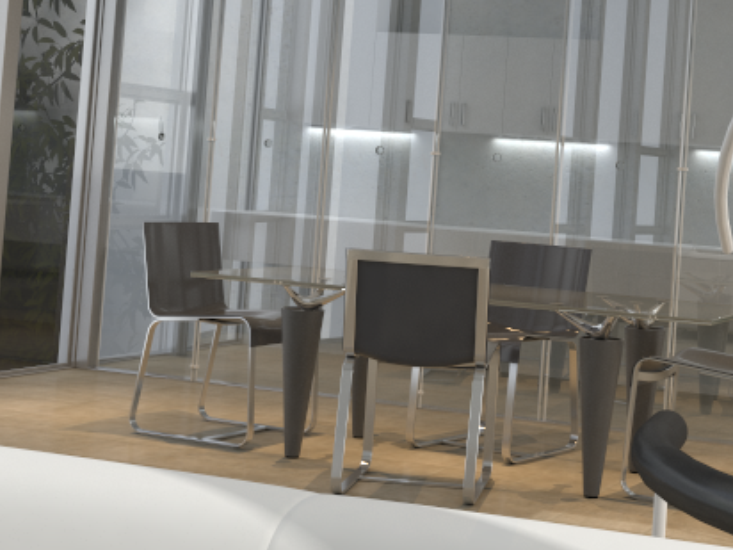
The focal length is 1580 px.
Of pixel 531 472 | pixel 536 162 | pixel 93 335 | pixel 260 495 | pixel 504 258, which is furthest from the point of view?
pixel 93 335

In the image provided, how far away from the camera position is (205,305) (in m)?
7.50

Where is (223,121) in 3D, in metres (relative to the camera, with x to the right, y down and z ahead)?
(-0.78, -0.84, 8.78)

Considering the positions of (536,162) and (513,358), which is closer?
(513,358)

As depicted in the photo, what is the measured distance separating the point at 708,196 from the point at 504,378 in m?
1.43

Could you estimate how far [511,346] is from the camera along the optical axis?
6.81m

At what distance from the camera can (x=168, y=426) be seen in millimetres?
7430

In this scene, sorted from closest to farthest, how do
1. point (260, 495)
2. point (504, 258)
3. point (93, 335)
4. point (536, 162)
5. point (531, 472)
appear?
point (260, 495), point (531, 472), point (504, 258), point (536, 162), point (93, 335)

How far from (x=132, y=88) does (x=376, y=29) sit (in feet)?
5.02

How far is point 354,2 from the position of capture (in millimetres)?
8461

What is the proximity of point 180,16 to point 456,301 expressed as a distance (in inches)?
143

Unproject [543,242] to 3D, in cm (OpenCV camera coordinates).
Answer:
(90, -16, 804)

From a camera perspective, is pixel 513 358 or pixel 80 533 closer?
pixel 80 533

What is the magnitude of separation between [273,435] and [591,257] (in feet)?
6.01

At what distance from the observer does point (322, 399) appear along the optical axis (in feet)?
27.9

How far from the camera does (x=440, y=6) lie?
8.19m

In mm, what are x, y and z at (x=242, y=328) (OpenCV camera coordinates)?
(-656, 280, 8776)

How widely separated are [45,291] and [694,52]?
379 cm

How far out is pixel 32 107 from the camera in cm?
871

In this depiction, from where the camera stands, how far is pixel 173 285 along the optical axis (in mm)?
7325

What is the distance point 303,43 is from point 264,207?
2.99 ft

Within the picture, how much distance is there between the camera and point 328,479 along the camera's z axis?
635cm

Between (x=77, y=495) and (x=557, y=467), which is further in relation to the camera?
(x=557, y=467)
